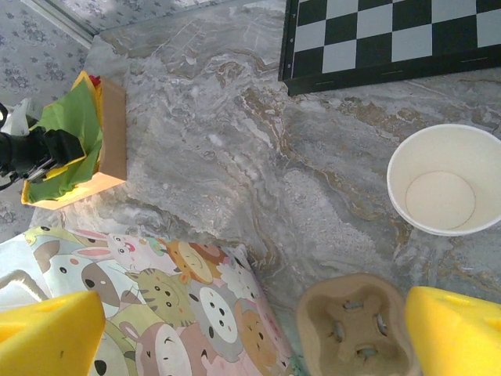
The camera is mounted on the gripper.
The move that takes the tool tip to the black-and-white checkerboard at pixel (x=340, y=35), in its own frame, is 112 mm to the right, 83 mm up and 357 mm forward.
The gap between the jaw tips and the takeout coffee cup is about 297 mm.
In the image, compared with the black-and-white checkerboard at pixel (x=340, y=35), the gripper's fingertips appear lower.
